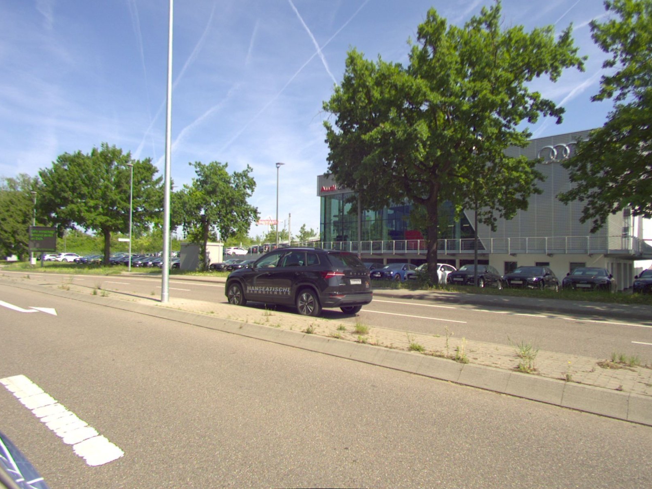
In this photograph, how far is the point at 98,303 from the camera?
36.5 ft

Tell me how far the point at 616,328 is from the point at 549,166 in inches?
1106

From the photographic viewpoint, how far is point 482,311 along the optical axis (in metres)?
11.8

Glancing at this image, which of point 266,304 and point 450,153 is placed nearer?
point 266,304

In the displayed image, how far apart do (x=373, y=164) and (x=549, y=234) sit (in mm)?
23369

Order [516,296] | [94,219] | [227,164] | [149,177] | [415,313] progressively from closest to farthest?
[415,313], [516,296], [227,164], [94,219], [149,177]

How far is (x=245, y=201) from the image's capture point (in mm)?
31882

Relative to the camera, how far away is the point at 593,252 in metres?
29.5

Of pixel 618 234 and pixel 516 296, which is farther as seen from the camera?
pixel 618 234

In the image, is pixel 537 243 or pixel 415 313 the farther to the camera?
pixel 537 243

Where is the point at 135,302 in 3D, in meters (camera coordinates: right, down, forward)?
(-4.71, 1.38, 10.02)

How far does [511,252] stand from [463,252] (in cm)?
407

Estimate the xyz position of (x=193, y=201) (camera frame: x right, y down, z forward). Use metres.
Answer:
(-9.91, -3.12, 30.37)

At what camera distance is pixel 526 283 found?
17.5m

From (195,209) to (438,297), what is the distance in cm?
2099

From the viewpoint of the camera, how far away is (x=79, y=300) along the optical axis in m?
12.1

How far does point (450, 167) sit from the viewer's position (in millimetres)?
18156

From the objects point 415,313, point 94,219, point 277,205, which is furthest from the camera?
point 94,219

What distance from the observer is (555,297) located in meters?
15.0

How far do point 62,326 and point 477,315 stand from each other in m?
9.54

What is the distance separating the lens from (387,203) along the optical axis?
81.2 ft

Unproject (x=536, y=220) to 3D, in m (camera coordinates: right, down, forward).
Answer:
(17.35, -1.94, 33.48)

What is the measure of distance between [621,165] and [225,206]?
2534cm
